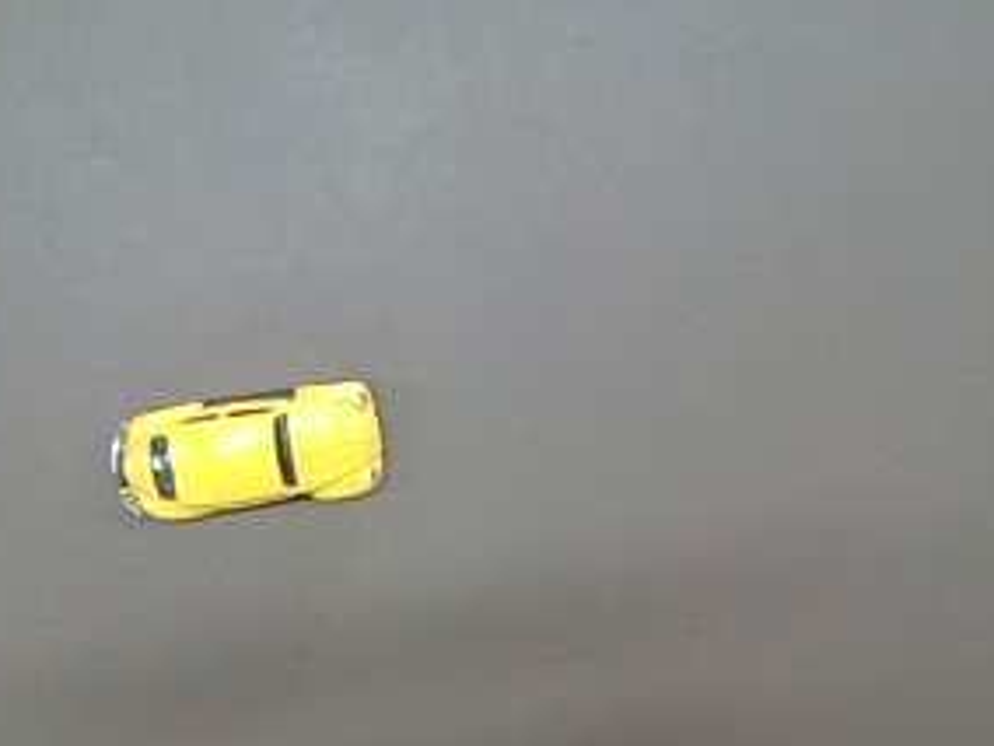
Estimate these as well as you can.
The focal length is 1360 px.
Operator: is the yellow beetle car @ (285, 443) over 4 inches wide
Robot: no
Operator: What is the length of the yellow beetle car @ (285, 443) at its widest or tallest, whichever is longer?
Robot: 4.3 inches
